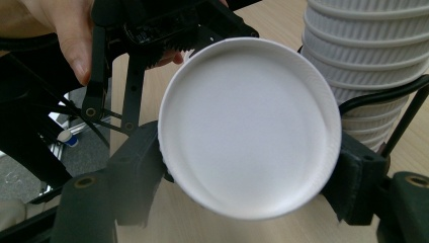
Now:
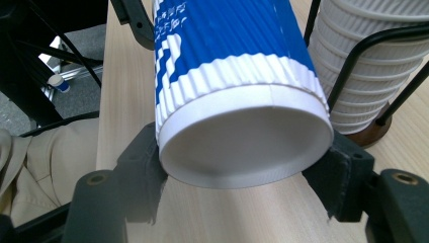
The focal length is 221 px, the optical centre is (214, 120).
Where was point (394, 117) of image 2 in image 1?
[392, 155]
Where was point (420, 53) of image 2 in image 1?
[395, 108]
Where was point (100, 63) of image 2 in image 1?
[108, 114]
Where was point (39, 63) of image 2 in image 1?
[49, 121]
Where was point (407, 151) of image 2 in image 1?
hidden
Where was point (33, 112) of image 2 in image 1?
[45, 177]
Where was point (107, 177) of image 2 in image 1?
on the gripper
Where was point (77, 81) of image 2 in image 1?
[85, 134]
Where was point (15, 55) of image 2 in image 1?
[30, 126]
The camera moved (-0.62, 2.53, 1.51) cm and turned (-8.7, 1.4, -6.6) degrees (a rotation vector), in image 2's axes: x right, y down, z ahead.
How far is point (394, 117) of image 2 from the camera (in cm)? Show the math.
Same point in image 1: (392, 155)
Lens distortion: small
Without the rotation = (392, 155) rotated by (8.7, -1.4, 6.6) degrees = (377, 140)
Parallax in y = 140 - 117 = 23 px
Pixels from centre = 140 - 120 = 20 px
Depth = (focal length * move down - pixels from centre * move ahead) / parallax = (221 * 2.53 - 20 * 1.51) / 23 = (559.13 - 30.2) / 23 = 528.93 / 23 = 23.0 cm
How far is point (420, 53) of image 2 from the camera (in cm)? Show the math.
Same point in image 1: (395, 108)
Lens distortion: small
Without the rotation = (395, 108) rotated by (8.7, -1.4, 6.6) degrees = (390, 95)
Parallax in y = 95 - 53 = 42 px
Pixels from centre = 95 - 120 = -25 px
Depth = (focal length * move down - pixels from centre * move ahead) / parallax = (221 * 2.53 - (-25) * 1.51) / 42 = (559.13 - (-37.75)) / 42 = 596.88 / 42 = 14.2 cm
